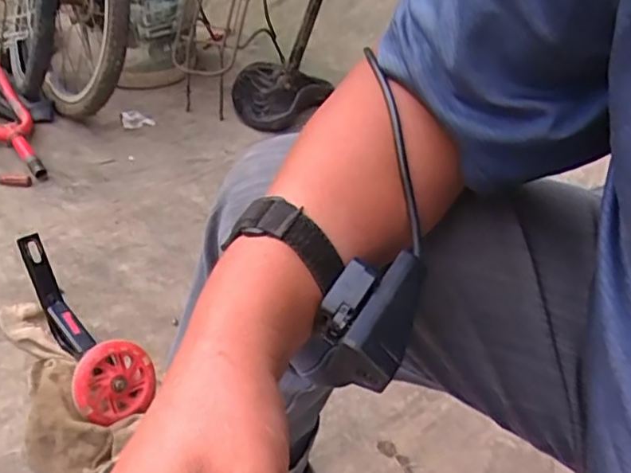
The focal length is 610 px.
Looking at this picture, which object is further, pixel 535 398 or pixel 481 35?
pixel 535 398

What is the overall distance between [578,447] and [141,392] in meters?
0.550

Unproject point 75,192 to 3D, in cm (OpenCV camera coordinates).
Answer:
(-44.4, -8.2, 111.0)

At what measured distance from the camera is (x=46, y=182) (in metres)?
1.120

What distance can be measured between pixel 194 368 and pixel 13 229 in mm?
904

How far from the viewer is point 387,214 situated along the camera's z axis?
0.332 m

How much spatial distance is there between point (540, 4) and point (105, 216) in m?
0.944

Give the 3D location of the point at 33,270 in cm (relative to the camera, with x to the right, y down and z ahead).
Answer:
(-39.7, 4.8, 84.2)

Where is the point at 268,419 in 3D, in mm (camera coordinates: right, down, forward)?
(-19, 74, 250)

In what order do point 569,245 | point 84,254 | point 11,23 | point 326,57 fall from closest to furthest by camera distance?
point 569,245 < point 84,254 < point 11,23 < point 326,57

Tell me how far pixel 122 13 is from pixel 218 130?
1.017ft

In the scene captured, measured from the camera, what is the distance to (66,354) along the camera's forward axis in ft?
2.705

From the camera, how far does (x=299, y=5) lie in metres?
1.508

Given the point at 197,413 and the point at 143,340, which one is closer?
the point at 197,413

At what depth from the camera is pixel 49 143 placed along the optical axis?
46.75 inches

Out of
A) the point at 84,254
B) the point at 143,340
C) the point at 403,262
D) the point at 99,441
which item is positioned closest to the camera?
the point at 403,262

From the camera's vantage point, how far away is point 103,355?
760 millimetres

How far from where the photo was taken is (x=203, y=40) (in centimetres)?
129.2

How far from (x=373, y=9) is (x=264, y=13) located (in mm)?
373

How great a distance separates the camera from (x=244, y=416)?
0.807 feet

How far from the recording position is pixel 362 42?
1533 mm

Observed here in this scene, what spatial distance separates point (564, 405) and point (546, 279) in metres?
0.086

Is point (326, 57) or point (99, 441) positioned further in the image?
point (326, 57)
